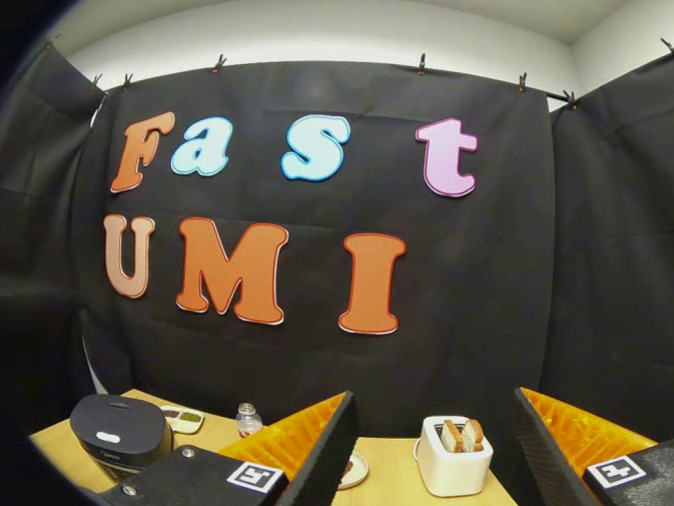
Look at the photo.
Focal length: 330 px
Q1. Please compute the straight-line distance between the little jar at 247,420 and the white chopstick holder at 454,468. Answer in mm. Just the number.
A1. 455

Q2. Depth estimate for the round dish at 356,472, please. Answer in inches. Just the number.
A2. 23.2

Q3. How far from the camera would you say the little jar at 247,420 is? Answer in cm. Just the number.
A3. 62.2

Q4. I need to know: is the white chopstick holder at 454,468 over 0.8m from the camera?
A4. No.

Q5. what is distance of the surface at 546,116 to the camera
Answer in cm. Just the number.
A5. 84.1

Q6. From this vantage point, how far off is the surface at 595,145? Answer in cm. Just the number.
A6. 68.7

